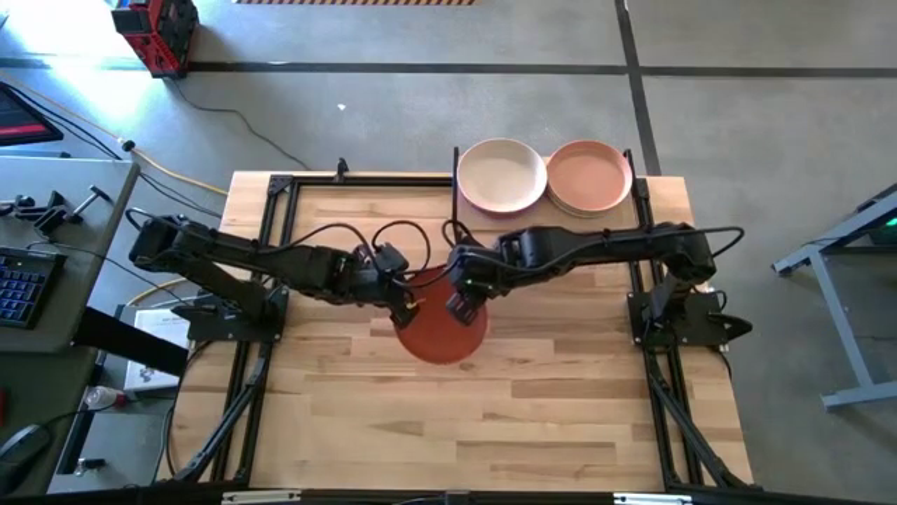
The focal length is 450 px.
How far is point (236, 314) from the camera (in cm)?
90.9
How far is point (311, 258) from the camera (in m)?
0.686
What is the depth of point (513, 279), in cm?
65.0
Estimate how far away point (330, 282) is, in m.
0.691
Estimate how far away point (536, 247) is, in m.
0.638
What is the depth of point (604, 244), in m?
0.642
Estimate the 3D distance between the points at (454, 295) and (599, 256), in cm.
25.2
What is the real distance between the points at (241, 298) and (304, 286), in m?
0.283
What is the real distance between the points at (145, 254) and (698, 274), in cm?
82.6
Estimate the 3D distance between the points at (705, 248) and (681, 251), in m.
0.078
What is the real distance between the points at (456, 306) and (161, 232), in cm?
47.5
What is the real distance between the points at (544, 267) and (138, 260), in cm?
61.7
